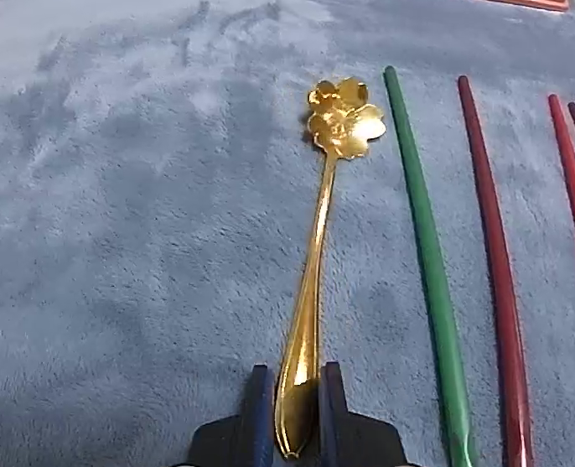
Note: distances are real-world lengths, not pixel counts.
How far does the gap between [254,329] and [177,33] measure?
0.440ft

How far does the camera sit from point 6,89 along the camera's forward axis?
6.74 inches

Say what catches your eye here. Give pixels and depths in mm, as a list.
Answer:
- blue-grey cloth [1, 247]: 132 mm
- gold spoon [314, 254]: 145 mm

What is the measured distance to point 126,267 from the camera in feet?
0.443

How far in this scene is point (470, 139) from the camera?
0.598 ft

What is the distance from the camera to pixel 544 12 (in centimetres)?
26.9

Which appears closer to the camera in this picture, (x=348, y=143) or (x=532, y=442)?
(x=532, y=442)

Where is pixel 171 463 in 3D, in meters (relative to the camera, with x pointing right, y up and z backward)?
(-0.027, -0.053, -0.109)

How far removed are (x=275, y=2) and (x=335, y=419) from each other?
7.61 inches

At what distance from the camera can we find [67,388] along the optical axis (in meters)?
0.114

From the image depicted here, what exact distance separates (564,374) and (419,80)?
127 mm

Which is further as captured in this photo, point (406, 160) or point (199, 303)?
point (406, 160)

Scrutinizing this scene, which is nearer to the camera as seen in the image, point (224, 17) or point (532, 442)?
point (532, 442)

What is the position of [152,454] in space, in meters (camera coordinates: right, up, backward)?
(-0.031, -0.051, -0.109)

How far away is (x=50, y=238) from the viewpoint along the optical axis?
0.136m

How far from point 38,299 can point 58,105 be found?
0.079 metres

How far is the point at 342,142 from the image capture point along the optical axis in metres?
0.167

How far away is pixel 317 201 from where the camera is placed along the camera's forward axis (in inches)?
6.16
